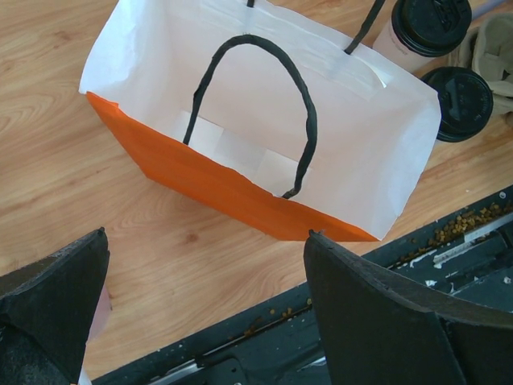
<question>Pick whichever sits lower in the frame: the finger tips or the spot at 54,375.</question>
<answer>the spot at 54,375</answer>
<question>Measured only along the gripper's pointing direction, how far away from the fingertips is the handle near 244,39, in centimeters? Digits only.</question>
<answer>18</answer>
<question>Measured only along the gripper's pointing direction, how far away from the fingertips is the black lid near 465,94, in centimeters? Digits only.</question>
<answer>25</answer>
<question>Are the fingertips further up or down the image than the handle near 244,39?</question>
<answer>down</answer>
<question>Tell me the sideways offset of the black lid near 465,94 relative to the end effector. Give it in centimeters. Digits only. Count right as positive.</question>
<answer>29</answer>
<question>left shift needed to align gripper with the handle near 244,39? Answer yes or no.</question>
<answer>no</answer>
